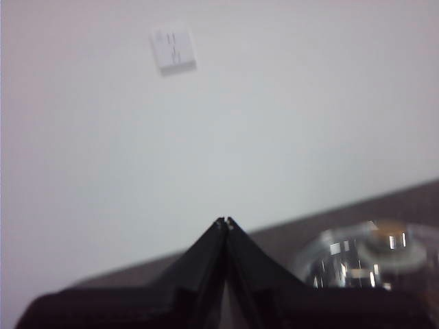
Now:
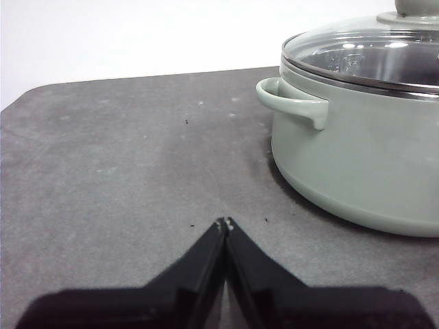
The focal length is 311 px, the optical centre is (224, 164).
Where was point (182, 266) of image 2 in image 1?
on the gripper
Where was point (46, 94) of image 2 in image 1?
hidden
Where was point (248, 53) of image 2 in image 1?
[255, 215]
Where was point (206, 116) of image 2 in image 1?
hidden
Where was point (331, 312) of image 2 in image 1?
on the gripper
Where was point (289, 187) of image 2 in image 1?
out of view
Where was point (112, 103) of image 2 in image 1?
hidden
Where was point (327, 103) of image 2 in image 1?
out of view
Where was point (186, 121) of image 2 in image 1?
hidden
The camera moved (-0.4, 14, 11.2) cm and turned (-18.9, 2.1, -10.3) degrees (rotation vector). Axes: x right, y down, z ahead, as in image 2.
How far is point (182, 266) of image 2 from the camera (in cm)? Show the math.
Match in image 1: it moves with the camera, so can't triangulate
Depth by eye ≈ 8.9 cm
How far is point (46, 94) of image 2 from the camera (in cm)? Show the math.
Match in image 1: hidden, so can't triangulate
Depth by eye ≈ 67.5 cm
